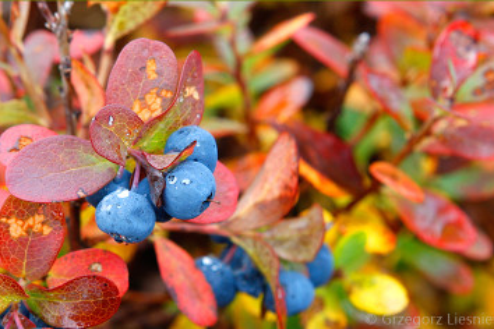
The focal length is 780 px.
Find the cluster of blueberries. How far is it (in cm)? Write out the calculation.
Position in the image: (254, 280)
Edges: (197, 266), (327, 282)
Span in pixels = √((327 - 197)² + (282 - 266)²) = 131 px
True span ≈ 2.0 cm
Depth = focal length · true span / span in pixels = 780 · 2.0 / 131 = 11.9 cm
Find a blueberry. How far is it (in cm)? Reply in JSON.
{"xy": [126, 216], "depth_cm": 9.0}
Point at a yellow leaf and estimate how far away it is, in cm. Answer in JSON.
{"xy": [377, 293], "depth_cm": 13.2}
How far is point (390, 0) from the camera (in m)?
0.148
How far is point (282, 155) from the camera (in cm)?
11.5
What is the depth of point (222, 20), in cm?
14.0
